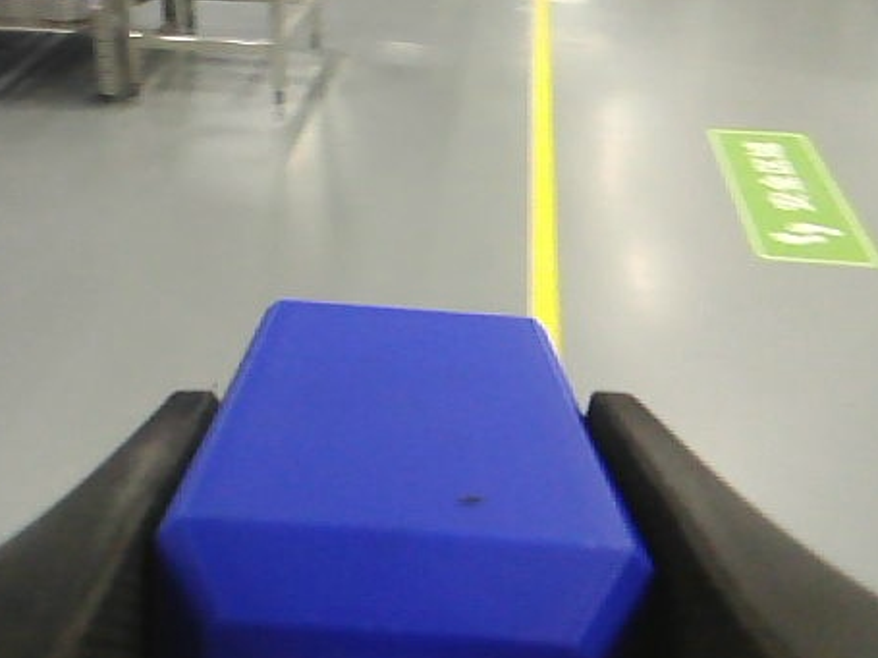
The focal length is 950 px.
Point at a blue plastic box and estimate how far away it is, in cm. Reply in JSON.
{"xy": [400, 539], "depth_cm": 8.9}
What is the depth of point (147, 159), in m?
2.572
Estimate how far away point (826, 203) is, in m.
2.426
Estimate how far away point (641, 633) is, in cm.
9.0
